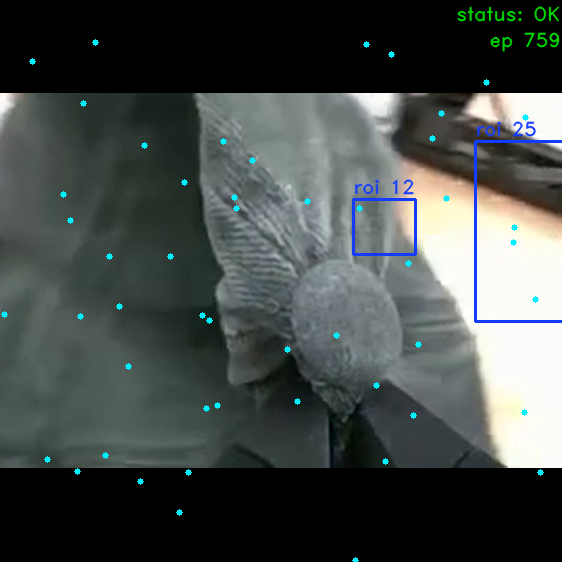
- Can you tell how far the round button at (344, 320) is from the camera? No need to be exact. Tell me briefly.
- The range from the camera to the round button at (344, 320) is 9 cm.
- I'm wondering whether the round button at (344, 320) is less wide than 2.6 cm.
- Yes
